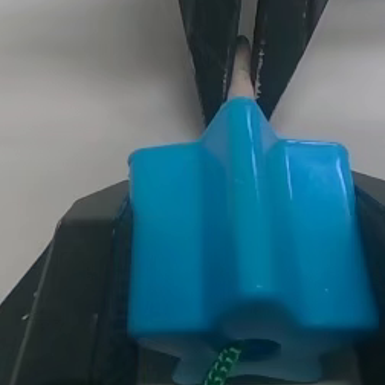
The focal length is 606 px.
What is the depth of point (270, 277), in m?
0.069
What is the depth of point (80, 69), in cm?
13.1
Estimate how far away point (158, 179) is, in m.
0.086
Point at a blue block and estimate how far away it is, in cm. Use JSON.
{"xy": [248, 240], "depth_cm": 7.2}
